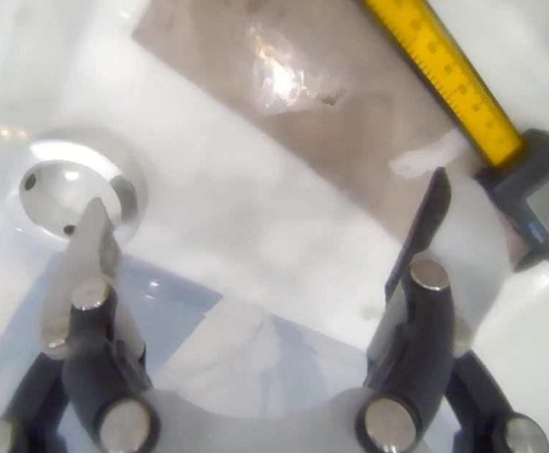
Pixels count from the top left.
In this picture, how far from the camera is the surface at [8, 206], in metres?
0.14 metres
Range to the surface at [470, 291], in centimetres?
8 centimetres
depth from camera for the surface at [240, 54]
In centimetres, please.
11 centimetres
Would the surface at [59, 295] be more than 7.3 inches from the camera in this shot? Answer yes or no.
No
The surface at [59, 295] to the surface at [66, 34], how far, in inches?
3 inches
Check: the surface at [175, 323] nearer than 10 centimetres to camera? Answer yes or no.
No
